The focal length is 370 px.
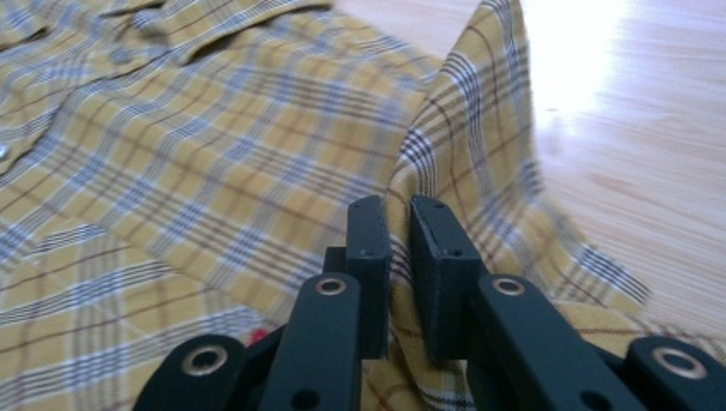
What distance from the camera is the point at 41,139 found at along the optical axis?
0.192 m

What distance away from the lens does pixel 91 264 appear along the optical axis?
0.156m

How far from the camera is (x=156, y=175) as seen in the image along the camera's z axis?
0.587 feet

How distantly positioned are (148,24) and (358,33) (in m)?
0.135

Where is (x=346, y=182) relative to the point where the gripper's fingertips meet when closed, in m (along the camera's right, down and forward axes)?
(-0.016, -0.017, 0.065)

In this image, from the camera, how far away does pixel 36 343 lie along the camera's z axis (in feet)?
0.458

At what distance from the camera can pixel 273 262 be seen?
15.6cm

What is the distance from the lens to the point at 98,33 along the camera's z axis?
9.64 inches

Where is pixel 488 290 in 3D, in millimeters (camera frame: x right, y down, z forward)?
(24, 16, 69)

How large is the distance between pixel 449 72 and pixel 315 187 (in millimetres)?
79

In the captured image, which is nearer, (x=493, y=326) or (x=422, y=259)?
(x=493, y=326)

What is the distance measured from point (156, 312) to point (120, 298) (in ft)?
0.054

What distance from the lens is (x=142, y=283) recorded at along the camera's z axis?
0.495 feet

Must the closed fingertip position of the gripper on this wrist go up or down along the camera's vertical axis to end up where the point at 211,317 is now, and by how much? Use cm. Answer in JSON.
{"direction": "down", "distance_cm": 3.7}

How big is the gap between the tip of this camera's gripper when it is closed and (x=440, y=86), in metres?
0.054

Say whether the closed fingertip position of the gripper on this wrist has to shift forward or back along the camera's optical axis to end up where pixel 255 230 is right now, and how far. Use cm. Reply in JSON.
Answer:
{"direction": "forward", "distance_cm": 5.2}

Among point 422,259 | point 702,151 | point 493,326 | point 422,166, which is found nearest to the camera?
point 493,326

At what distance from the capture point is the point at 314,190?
17.5cm

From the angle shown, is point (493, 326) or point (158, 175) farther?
point (158, 175)

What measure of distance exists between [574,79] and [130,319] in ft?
0.858

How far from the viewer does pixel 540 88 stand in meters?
0.220

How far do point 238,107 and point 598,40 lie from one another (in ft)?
0.778

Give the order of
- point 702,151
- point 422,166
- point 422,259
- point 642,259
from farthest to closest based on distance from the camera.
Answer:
point 702,151 > point 642,259 > point 422,166 > point 422,259

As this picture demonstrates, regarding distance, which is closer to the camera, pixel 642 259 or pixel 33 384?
pixel 33 384

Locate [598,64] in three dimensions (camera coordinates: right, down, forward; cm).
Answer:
(14.9, -8.9, 23.3)

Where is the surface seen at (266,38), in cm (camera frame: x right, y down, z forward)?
(-5.9, -10.2, 22.7)

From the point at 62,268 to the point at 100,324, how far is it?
0.035 m
